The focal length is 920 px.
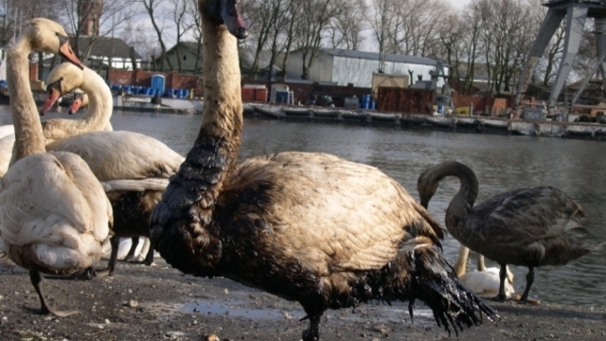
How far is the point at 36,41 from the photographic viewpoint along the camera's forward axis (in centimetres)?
828

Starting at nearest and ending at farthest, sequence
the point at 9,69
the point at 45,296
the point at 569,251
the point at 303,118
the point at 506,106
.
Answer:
1. the point at 45,296
2. the point at 9,69
3. the point at 569,251
4. the point at 303,118
5. the point at 506,106

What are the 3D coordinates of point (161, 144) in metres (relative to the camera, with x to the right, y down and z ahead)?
(-1.23, -0.23, 8.02)

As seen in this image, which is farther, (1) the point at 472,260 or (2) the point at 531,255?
(1) the point at 472,260

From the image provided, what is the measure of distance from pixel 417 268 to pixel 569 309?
3.63 metres

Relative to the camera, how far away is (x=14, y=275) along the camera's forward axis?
7.37m

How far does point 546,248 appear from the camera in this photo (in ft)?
30.0

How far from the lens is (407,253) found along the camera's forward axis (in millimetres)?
5230

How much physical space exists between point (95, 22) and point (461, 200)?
62.6 metres

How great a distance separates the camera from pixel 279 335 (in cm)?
612

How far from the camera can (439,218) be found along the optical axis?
48.6 feet

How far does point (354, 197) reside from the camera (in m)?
4.99

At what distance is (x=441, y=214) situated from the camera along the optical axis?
1534 cm

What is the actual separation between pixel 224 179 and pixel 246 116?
2033 inches

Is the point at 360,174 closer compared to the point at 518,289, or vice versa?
the point at 360,174

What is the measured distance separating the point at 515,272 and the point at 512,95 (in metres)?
69.6

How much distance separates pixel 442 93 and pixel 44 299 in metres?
71.7

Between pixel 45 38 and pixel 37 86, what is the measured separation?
150ft

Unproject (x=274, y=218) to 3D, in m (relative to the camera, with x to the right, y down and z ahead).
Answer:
(-0.15, 0.25, 4.72)

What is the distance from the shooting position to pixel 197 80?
71.8 m

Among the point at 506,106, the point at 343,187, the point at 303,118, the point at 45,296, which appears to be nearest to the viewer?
the point at 343,187

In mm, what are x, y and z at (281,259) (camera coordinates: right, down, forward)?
(-109, 451, 4691)

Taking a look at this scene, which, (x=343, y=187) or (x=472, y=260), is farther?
(x=472, y=260)
